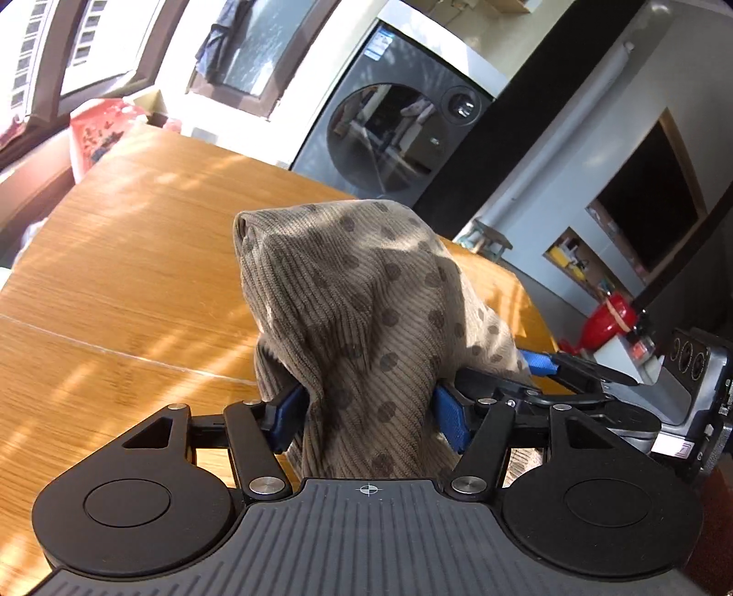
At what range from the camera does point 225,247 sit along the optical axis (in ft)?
0.734

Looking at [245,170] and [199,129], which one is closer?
[245,170]

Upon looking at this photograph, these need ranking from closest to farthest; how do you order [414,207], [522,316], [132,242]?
[132,242] < [522,316] < [414,207]

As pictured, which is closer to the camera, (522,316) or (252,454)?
(252,454)

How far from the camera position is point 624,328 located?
61.28 inches

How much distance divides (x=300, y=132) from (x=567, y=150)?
169.8cm

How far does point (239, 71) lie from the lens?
115.8cm

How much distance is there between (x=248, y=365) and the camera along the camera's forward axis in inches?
6.86

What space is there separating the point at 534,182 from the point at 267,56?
177.2cm

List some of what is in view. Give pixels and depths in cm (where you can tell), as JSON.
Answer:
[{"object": "wooden tabletop", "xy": [119, 257], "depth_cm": 16.6}, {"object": "brown ribbed dotted garment", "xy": [362, 294]}]

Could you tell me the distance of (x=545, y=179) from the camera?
6.503 ft

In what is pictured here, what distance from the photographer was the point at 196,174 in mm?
262

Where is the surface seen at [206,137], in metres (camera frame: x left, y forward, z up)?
(0.733, 1.311, 0.747)

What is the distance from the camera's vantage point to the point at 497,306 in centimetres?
41.5

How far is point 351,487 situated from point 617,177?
2.886m

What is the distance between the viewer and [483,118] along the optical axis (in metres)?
1.330

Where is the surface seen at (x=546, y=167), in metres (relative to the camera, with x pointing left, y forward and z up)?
(-1.177, 1.915, 0.884)

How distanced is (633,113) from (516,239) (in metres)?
1.387
